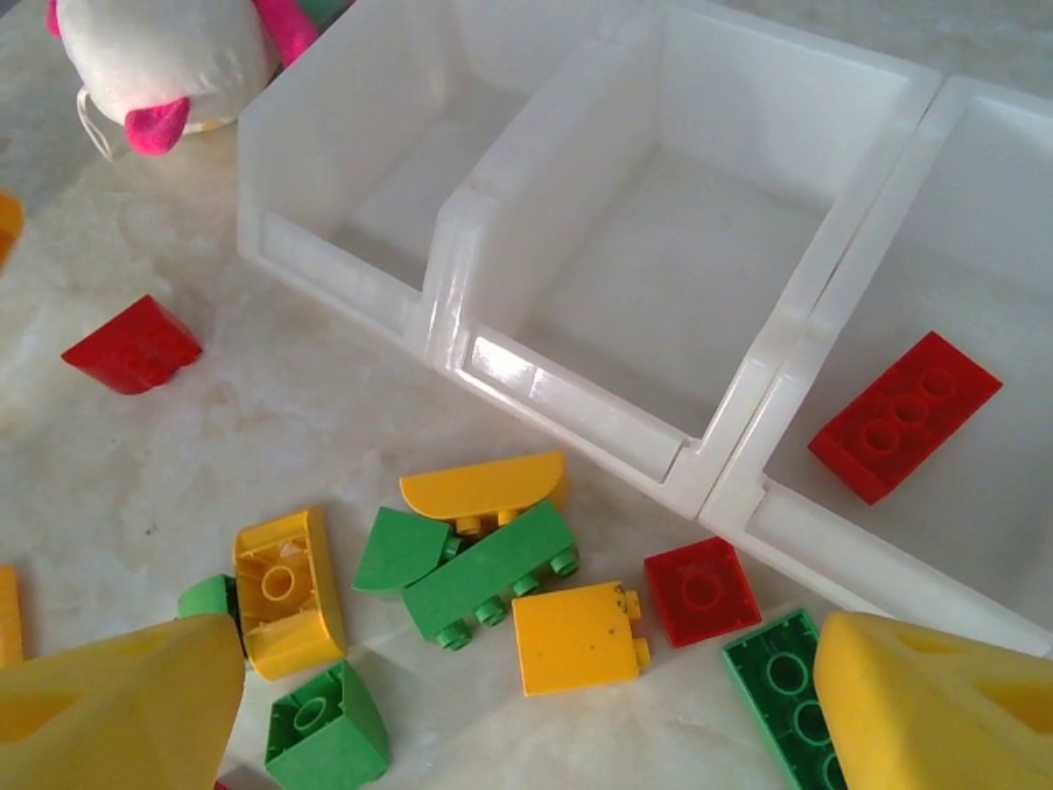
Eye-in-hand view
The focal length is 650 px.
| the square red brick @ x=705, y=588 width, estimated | 3.3 centimeters |
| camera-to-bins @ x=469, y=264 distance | 23.9 centimeters |
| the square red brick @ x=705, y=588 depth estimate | 22.7 centimeters |
